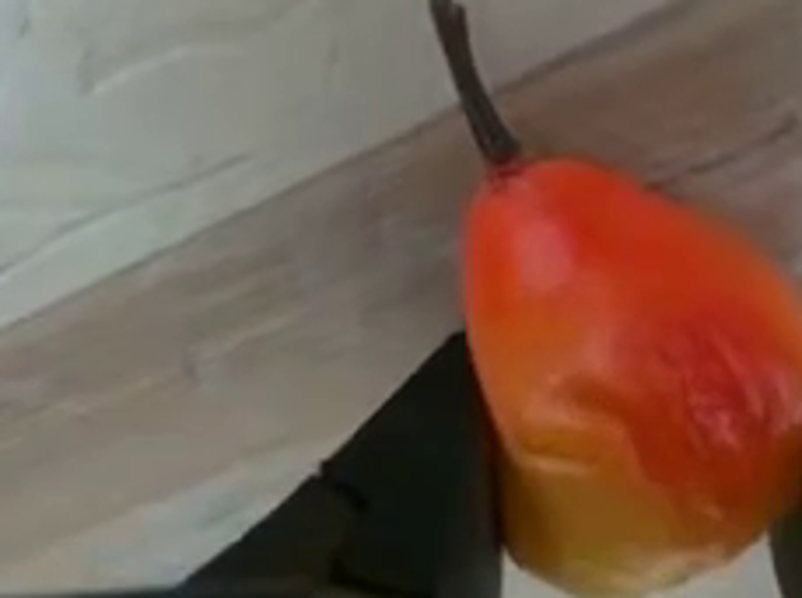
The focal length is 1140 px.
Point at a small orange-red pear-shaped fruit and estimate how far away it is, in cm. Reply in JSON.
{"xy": [635, 375], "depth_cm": 8.3}
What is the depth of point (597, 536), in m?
0.085
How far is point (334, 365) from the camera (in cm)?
11.0
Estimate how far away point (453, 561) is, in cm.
6.4
